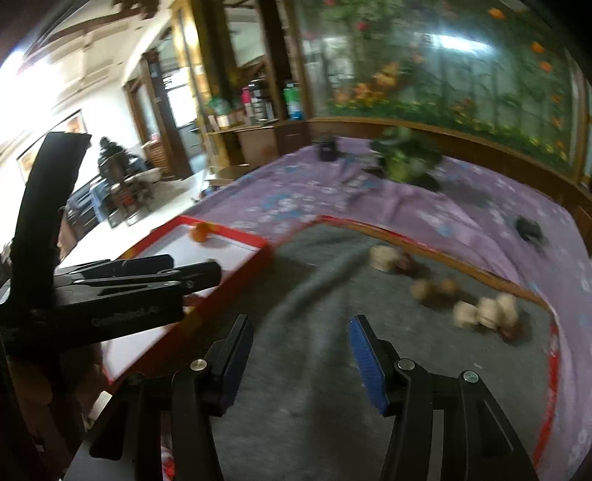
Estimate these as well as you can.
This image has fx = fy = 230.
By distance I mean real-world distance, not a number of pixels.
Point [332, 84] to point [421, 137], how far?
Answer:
123.8 centimetres
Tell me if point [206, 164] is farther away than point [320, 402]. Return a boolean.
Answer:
true
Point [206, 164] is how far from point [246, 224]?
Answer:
222.5 centimetres
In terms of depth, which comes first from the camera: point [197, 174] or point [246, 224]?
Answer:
point [246, 224]
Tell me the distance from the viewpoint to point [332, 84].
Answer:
115.5 centimetres
